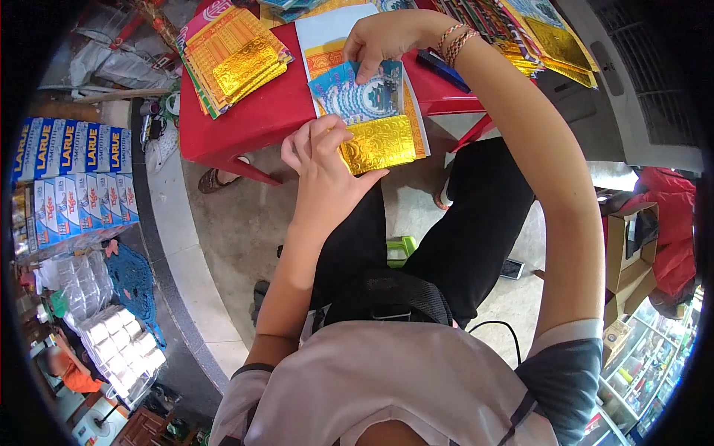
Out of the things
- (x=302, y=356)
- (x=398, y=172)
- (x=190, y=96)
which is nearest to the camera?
(x=302, y=356)

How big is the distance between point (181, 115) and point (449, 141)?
0.794 meters

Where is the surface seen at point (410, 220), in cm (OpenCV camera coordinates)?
(17.8, -3.4, 79.8)

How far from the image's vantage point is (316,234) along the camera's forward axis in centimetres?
26.9

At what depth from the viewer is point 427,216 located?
2.597 feet

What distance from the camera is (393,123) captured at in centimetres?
27.4

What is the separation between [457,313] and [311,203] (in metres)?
0.339

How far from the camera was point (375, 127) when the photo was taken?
0.273 meters

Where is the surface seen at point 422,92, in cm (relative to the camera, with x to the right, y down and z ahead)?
(8.6, -19.0, 26.8)

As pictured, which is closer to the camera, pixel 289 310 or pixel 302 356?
pixel 302 356

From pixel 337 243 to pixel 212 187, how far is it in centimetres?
68.6

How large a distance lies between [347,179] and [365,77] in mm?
134

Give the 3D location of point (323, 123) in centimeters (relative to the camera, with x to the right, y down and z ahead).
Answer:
(-4.0, -11.6, 23.0)

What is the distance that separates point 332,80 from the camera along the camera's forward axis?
9.58 inches

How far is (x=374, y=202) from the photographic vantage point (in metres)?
0.389

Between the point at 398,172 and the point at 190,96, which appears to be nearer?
the point at 190,96

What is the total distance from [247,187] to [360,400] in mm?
825

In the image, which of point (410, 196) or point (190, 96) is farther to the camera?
point (410, 196)

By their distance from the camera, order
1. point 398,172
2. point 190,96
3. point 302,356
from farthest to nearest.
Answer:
point 398,172 > point 190,96 > point 302,356

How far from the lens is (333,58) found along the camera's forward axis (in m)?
0.255

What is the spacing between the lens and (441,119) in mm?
744

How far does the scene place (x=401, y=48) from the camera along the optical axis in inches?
6.78

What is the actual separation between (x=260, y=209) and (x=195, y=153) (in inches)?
21.32
